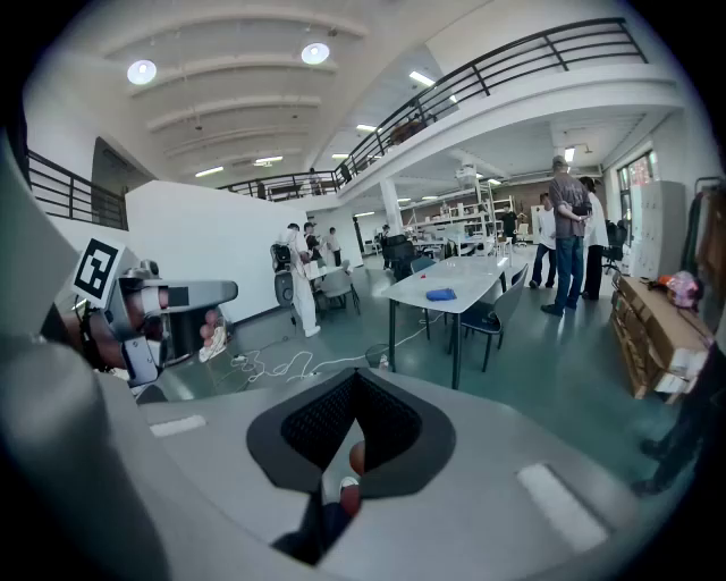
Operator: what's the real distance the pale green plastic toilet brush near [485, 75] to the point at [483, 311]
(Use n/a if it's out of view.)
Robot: n/a
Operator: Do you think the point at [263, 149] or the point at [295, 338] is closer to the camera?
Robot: The point at [295, 338].
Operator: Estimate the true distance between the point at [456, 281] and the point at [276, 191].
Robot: About 5.56 m.
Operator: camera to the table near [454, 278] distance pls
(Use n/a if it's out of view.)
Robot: About 1.16 m.
